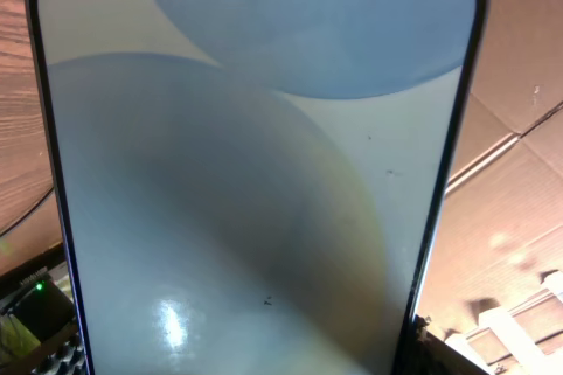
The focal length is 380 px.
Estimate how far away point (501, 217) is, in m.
0.774
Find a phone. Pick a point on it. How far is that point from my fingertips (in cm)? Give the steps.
Where the fingertips would meet: pixel (223, 345), depth ≈ 9.5 cm
Phone: pixel (254, 116), depth ≈ 6.8 cm
Ahead = object depth − fingertip depth = 6.8 − 9.5 = -2.7 cm
Right of the fingertips ≈ 0.6 cm
Down from the fingertips ≈ -5.1 cm
Distance = √(ahead² + right² + down²) = √((-2.7)² + 0.6² + (-5.1)²) = 5.8 cm
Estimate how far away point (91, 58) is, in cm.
6.5
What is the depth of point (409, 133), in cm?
6.8
